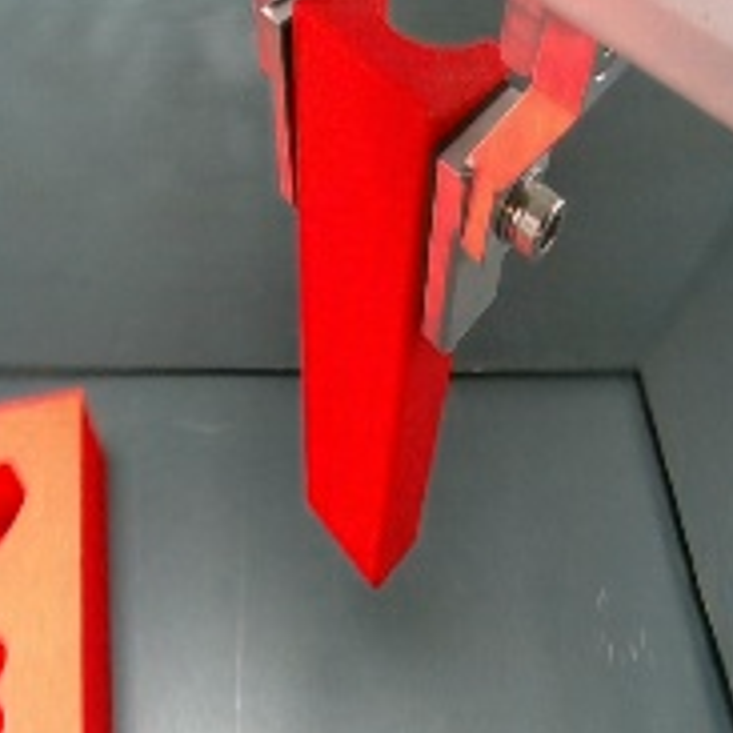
Is the spot at x=482, y=34 more than 870 millimeters from where the picture was taken?
(1) No
(2) Yes
Answer: 1
Depth reading at the spot at x=290, y=494?
(1) 735 millimeters
(2) 358 millimeters
(3) 175 millimeters
(4) 85 millimeters
Answer: 2
What depth does the camera see the spot at x=102, y=46 at?
(1) 341 millimeters
(2) 189 millimeters
Answer: 1
Which sits closer to the camera, the spot at x=538, y=206 or the spot at x=634, y=294, in this frame?
(1) the spot at x=634, y=294
(2) the spot at x=538, y=206
Answer: 2
Is the spot at x=422, y=410 more remote from the camera than the spot at x=686, y=274?
(1) Yes
(2) No
Answer: 2
